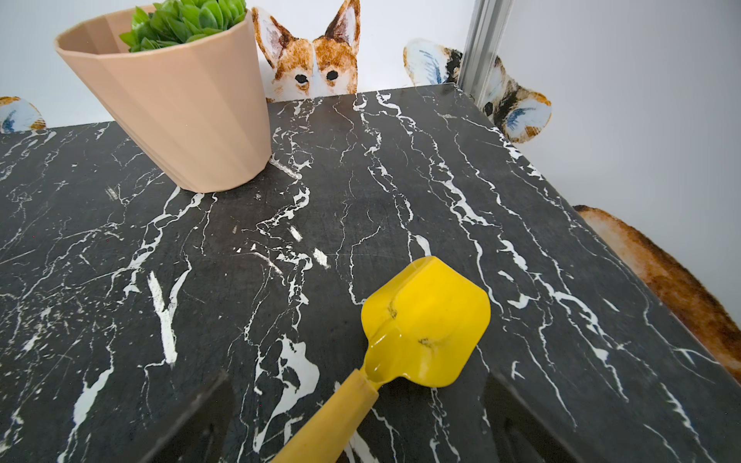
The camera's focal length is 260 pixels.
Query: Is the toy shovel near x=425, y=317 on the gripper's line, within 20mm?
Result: no
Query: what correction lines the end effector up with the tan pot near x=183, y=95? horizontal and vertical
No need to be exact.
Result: Approximately 127mm to the left and 88mm up.
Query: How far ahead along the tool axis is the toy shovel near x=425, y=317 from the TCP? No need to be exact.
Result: That'd be 56mm.
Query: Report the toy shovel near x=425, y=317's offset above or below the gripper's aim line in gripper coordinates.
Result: The gripper should go 23mm down.
